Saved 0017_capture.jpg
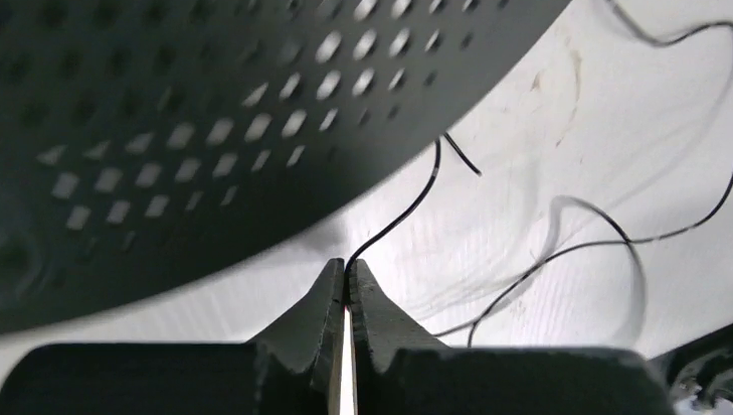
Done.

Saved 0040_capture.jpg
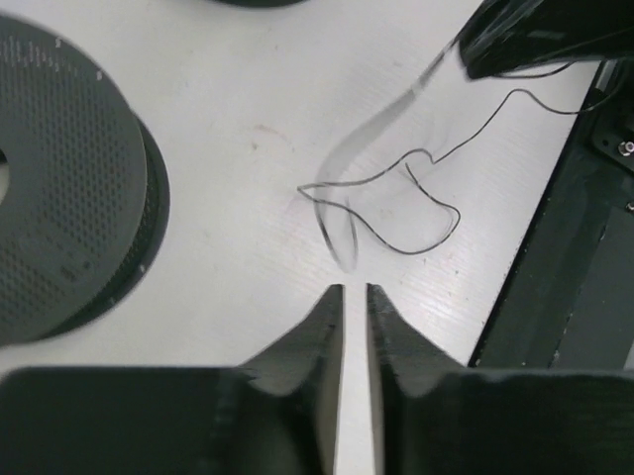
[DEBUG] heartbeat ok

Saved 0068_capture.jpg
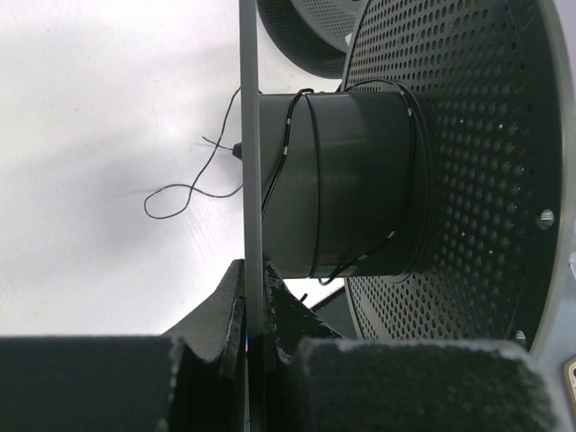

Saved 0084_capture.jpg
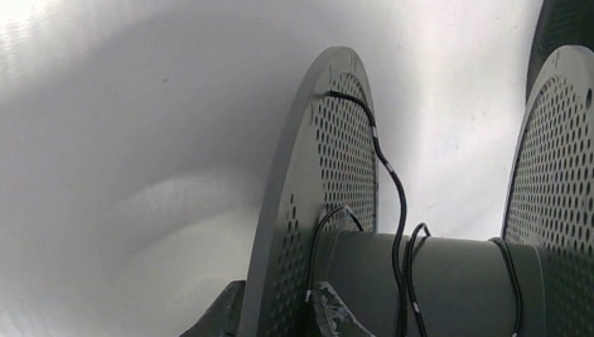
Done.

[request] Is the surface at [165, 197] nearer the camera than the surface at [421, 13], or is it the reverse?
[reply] surface at [165, 197]
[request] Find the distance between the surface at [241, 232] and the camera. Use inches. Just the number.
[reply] 8.7
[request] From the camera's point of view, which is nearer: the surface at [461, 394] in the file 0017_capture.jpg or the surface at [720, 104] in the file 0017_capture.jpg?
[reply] surface at [461, 394] in the file 0017_capture.jpg
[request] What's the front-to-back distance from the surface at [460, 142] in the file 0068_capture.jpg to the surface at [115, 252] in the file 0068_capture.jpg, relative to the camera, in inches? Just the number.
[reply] 10.1
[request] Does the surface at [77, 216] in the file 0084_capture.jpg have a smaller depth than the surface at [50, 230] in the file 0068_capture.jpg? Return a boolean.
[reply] true
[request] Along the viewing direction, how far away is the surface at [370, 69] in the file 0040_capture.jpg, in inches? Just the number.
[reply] 14.3
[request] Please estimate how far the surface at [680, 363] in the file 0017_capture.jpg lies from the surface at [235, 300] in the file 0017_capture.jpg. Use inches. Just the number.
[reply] 13.9
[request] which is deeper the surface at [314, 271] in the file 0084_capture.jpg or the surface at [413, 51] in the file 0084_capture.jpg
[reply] surface at [413, 51] in the file 0084_capture.jpg
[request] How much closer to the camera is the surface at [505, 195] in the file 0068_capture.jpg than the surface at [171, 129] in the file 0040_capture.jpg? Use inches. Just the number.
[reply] 9.1
